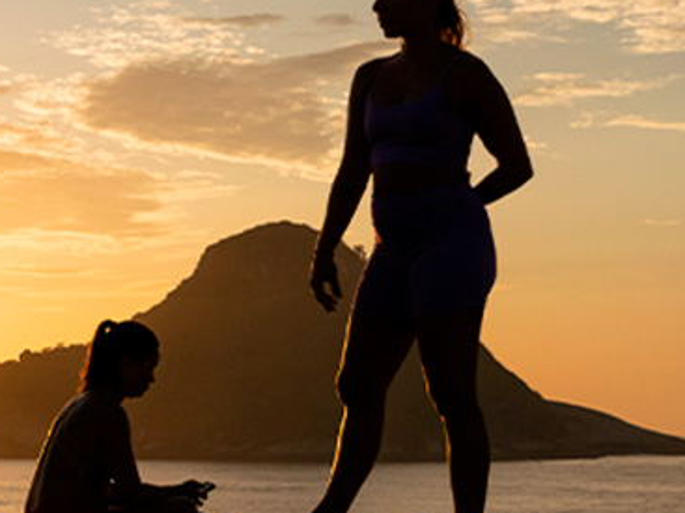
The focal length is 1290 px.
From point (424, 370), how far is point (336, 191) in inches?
42.3

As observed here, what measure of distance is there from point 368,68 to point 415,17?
40 cm

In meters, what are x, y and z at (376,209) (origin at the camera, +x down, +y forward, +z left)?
(-0.21, 5.74, -0.15)

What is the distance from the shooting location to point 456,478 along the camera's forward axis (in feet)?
17.9

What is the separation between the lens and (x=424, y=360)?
5.60 m

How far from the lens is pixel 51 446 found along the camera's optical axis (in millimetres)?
5957

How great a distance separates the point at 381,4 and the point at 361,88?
43cm

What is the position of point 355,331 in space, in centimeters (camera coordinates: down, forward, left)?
(34, 588, -6)

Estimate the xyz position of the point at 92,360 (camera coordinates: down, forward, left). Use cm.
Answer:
(50, 609, 119)

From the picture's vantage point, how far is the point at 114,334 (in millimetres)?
6061

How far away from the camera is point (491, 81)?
554 centimetres

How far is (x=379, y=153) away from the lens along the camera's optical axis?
571 cm

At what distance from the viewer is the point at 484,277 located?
217 inches

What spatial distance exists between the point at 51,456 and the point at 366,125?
212 cm

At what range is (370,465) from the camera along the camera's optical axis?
593 centimetres

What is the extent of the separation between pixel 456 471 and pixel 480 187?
1.23 m

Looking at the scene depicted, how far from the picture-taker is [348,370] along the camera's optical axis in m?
5.93
